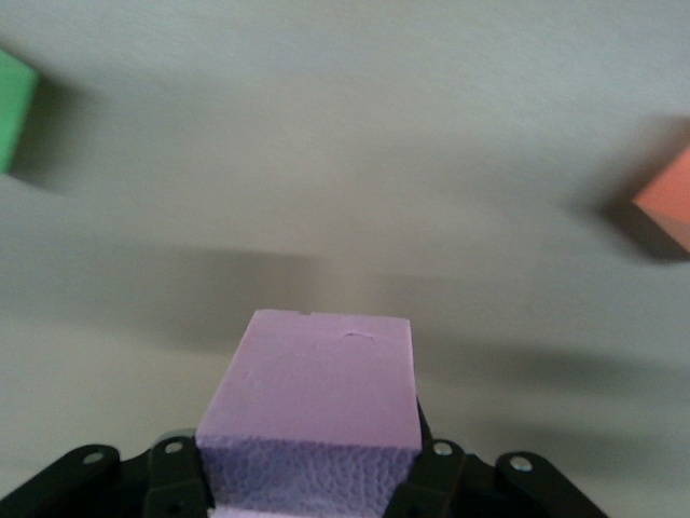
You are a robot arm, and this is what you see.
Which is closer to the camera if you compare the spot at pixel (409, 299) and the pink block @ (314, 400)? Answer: pink block @ (314, 400)
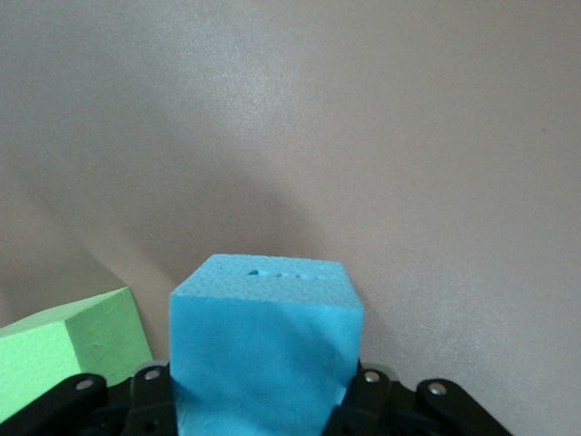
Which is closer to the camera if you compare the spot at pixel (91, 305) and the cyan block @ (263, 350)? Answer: cyan block @ (263, 350)
